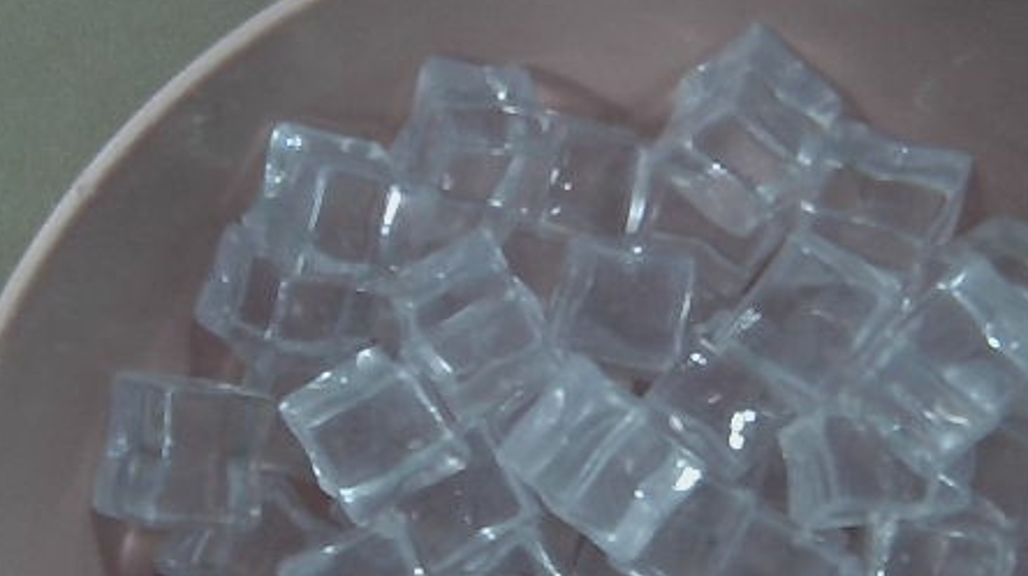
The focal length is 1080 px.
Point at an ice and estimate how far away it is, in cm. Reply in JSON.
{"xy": [184, 449], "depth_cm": 17.7}
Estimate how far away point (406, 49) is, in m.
0.173
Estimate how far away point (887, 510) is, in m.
0.170
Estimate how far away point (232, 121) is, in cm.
16.7
